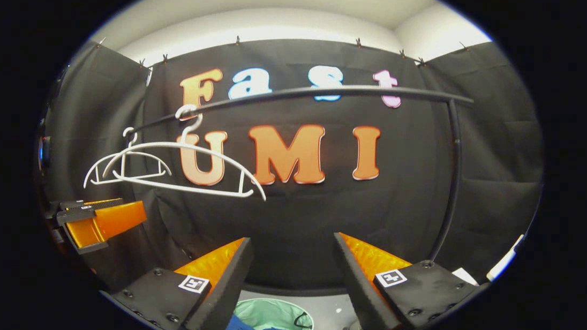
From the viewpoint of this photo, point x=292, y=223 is 874 mm away.
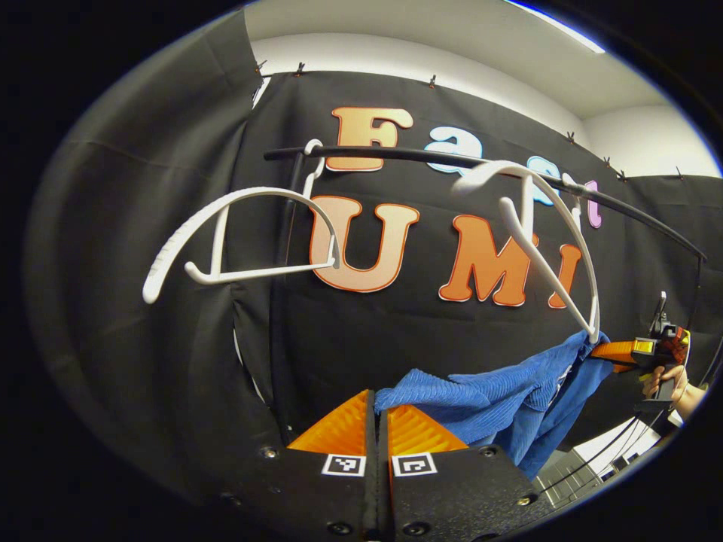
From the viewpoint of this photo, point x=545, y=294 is 726 mm away.
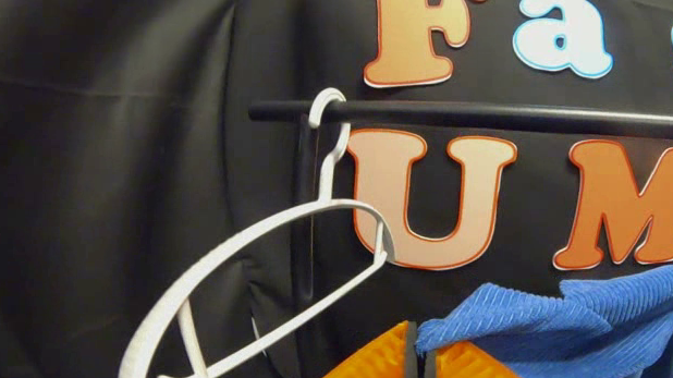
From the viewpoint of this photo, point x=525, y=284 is 590 mm away.
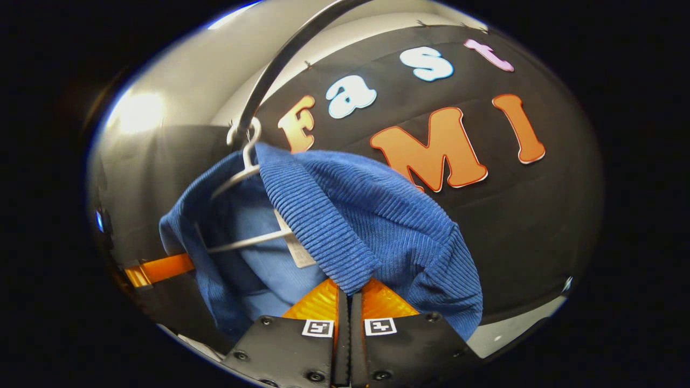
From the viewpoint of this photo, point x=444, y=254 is 120 mm away.
